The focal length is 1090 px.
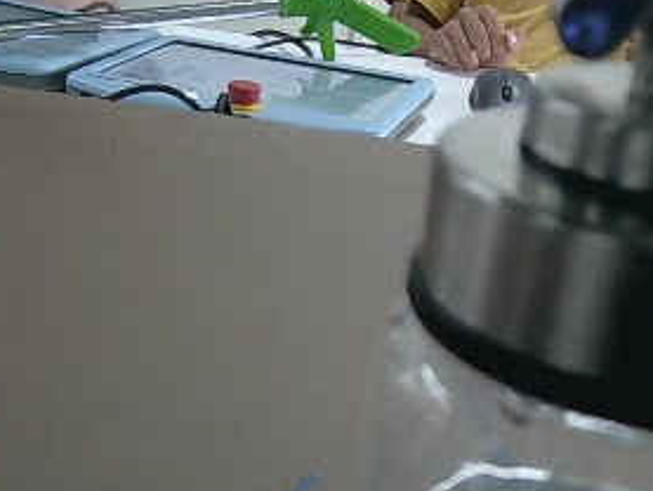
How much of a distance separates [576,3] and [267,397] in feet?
0.960

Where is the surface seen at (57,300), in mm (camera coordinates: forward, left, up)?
(433, 103, -22)

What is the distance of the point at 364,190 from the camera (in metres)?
0.582

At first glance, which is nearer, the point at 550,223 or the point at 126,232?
the point at 550,223

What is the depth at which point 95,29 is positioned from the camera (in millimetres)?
1058

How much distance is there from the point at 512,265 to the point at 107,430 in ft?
0.911

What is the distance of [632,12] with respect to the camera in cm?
9.9

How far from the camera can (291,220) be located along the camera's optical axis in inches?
21.00

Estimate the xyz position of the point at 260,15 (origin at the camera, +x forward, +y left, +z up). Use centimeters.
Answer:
(110.1, 6.4, 22.8)

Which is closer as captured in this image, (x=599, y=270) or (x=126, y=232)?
(x=599, y=270)

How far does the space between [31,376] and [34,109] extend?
308mm

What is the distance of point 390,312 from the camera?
45.0cm

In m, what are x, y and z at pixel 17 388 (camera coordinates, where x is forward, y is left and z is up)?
(0.372, 0.102, -0.048)

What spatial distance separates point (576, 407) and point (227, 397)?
0.290 meters

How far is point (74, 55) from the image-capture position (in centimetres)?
105.3

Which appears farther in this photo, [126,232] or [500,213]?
[126,232]

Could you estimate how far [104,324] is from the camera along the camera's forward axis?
41.9 cm

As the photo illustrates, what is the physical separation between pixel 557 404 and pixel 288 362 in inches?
12.24

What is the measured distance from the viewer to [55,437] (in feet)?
1.139

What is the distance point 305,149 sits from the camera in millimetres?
637
